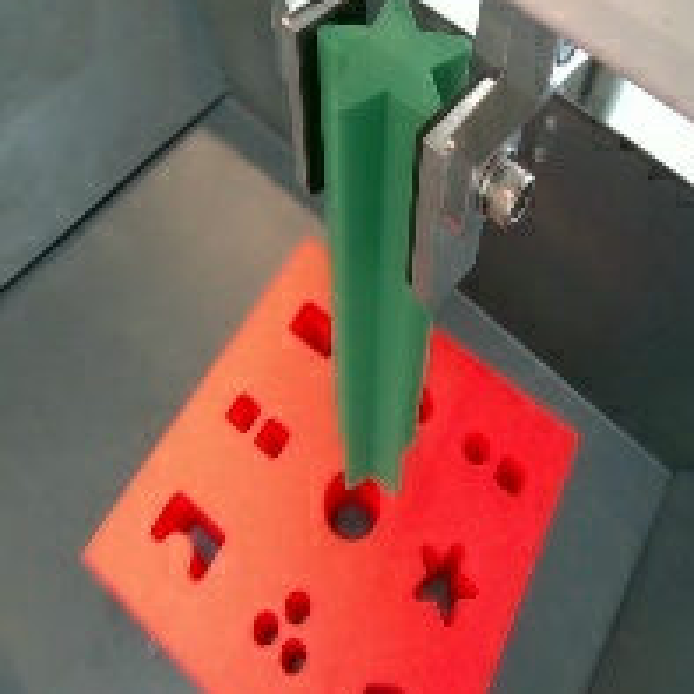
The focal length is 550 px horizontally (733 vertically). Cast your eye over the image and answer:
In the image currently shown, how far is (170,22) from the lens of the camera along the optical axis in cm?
52.1

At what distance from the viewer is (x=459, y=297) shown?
473mm

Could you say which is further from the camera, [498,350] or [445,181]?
[498,350]

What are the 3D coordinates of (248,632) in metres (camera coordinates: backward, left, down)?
(-0.318, 0.056, 0.122)

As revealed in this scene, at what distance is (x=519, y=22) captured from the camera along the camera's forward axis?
9.4 cm

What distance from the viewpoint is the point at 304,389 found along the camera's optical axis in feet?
1.25

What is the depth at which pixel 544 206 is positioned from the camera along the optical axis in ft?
1.27

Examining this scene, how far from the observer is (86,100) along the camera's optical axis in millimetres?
490

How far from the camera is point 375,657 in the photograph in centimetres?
31.5

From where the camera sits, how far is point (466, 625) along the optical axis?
1.059 ft

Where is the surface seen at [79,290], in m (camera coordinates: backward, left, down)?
(-0.469, 0.228, -0.036)

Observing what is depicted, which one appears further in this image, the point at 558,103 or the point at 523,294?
the point at 523,294

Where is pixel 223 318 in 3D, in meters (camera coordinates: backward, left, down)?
(-0.460, 0.103, -0.018)

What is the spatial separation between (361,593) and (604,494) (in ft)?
0.66

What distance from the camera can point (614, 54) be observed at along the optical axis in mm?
70

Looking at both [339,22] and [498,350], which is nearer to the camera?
[339,22]

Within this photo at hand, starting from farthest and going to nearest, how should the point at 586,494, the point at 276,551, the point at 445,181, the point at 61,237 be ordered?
the point at 61,237 → the point at 586,494 → the point at 276,551 → the point at 445,181

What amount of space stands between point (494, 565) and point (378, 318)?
0.21 m

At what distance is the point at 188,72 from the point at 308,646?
42.3 cm

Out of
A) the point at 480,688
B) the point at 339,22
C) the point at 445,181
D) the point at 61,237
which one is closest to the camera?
the point at 445,181

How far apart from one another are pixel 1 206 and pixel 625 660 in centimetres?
53.7

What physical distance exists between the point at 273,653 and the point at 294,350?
150mm

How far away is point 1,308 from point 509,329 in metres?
0.42
